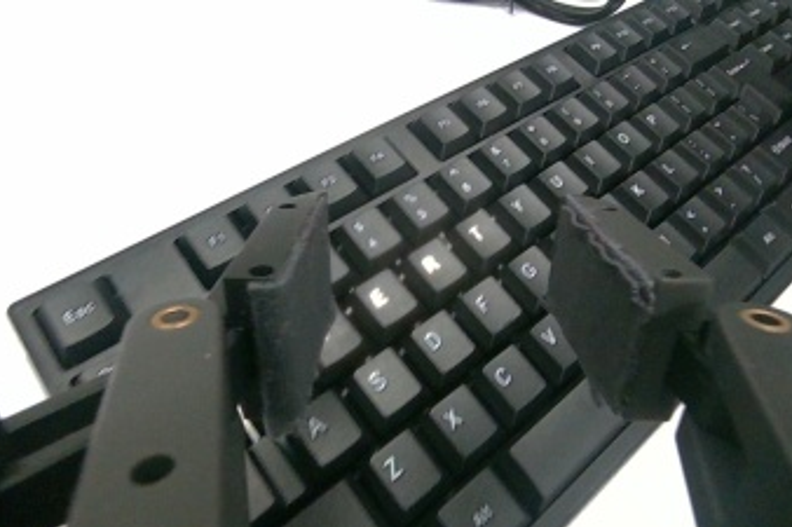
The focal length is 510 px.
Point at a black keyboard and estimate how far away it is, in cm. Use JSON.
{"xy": [708, 111], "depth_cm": 20.6}
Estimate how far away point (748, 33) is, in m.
0.23
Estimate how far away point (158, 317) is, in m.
0.08
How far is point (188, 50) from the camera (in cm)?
20.4
